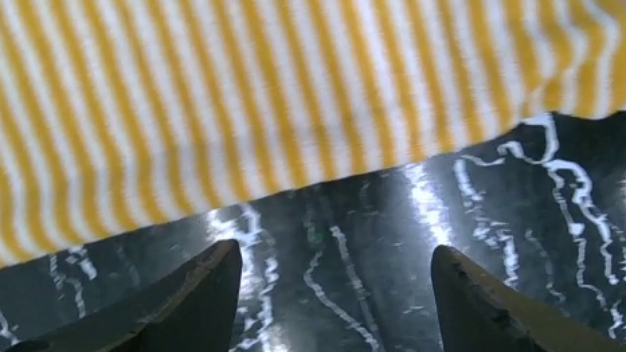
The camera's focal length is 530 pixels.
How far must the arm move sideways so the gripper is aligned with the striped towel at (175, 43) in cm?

8.7cm left

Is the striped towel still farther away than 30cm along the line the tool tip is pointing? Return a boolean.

False

